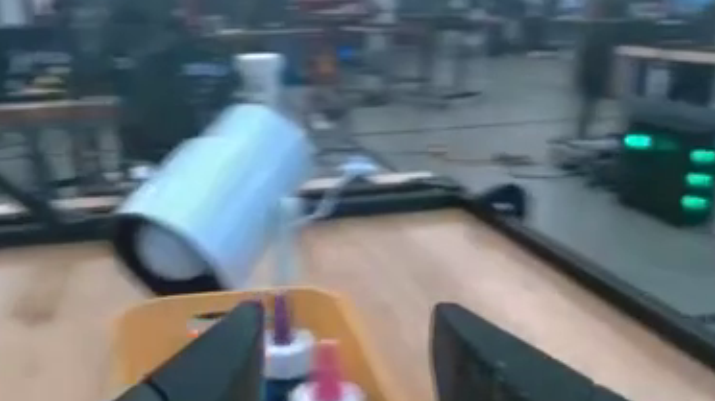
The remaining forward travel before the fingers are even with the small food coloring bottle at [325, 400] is 4.4 inches.
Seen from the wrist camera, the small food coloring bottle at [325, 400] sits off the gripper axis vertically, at 3.5 inches down.
